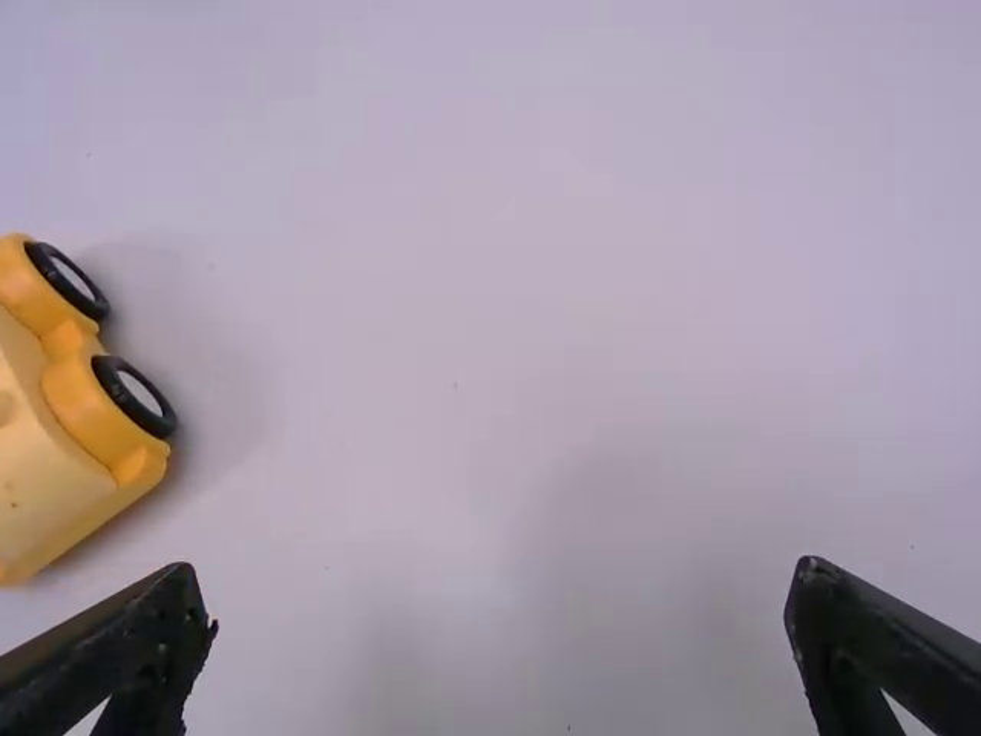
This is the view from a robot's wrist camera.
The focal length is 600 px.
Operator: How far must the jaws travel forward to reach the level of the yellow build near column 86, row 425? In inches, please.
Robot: 2 inches.
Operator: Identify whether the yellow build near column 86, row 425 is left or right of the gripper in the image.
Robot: My answer: left.
